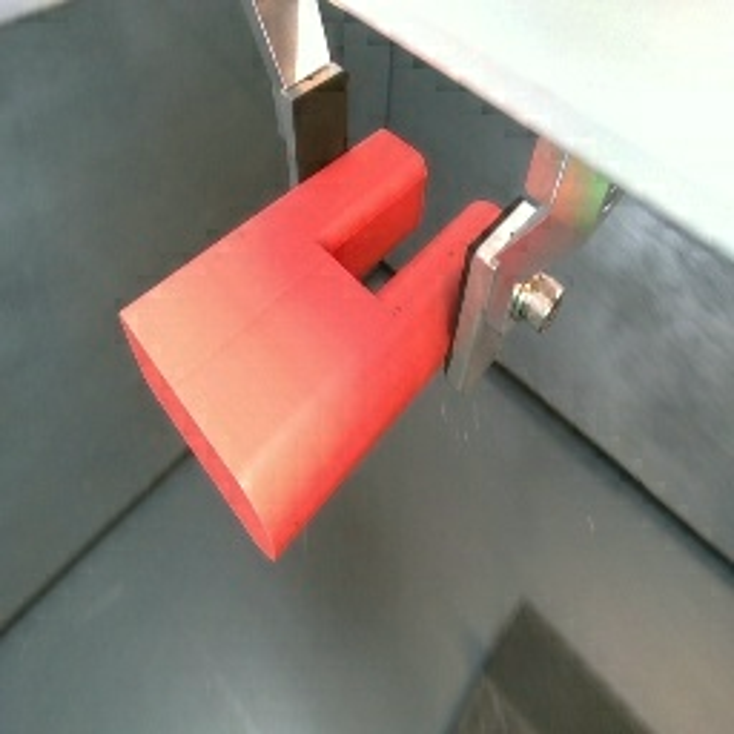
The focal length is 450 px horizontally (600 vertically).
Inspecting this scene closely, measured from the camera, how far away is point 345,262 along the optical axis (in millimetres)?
154

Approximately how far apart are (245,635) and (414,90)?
1.106 feet

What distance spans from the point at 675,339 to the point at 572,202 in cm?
25.2

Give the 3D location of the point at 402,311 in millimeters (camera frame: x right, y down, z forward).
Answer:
(13, -13, 130)

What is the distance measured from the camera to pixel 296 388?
11.2 centimetres

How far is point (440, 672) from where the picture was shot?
0.837 feet

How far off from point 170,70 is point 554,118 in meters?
0.293

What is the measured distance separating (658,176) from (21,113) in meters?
0.307

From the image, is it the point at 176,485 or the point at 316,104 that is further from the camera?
the point at 176,485

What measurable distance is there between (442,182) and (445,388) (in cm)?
12.9

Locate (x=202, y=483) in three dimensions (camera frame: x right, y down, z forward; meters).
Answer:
(-0.105, 0.057, 0.302)

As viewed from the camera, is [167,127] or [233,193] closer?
[167,127]

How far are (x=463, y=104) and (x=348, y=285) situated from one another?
0.929 ft

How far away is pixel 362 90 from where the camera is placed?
0.374 meters

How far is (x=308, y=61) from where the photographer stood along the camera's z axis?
146 mm

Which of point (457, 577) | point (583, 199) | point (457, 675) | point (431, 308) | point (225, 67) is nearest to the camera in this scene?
point (583, 199)

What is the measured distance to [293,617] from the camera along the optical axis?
0.266 m

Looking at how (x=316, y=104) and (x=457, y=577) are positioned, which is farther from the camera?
(x=457, y=577)

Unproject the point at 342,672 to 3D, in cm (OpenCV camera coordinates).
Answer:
(-0.9, 12.9, 25.3)

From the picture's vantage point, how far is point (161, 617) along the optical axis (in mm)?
263

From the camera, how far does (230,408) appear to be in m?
0.107

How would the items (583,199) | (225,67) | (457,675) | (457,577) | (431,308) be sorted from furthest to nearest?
(225,67) → (457,577) → (457,675) → (431,308) → (583,199)

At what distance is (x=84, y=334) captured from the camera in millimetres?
267
